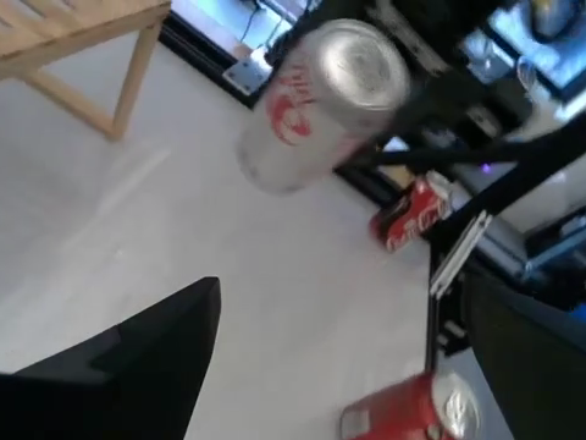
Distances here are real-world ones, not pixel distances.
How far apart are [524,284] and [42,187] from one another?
78.1 cm

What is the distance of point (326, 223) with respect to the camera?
1.835 ft

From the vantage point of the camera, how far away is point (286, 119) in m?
0.220

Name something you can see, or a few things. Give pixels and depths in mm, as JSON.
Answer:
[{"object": "held can", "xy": [316, 104], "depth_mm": 203}]

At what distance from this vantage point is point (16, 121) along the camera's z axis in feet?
1.287

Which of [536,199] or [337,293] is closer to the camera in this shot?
[337,293]

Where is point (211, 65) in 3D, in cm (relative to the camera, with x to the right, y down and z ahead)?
(-12.5, -23.9, 61.5)

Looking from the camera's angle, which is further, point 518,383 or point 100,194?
point 100,194

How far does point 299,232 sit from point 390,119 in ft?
1.028

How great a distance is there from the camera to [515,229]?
10.655 ft

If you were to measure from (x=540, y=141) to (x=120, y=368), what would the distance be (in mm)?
602

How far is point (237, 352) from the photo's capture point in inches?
14.72

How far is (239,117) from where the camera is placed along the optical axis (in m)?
0.595

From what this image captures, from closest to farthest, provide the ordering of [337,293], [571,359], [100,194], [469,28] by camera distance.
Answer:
[571,359], [469,28], [100,194], [337,293]

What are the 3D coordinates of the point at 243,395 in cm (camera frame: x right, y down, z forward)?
(-4.4, 15.7, 35.2)

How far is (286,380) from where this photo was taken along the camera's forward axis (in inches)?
15.08

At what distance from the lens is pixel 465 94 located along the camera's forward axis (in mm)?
234

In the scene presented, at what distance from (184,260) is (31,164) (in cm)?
16.8
